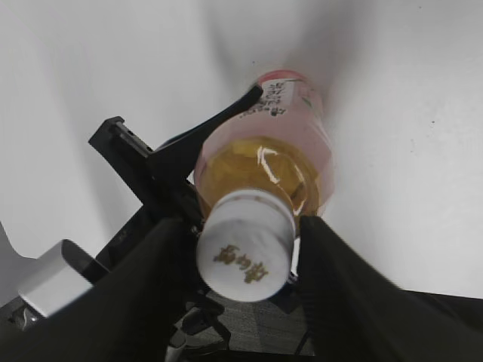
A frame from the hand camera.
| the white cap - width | 2.7 centimetres |
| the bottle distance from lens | 13.4 centimetres |
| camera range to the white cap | 10.4 centimetres |
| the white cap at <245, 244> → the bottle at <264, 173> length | 3.7 centimetres |
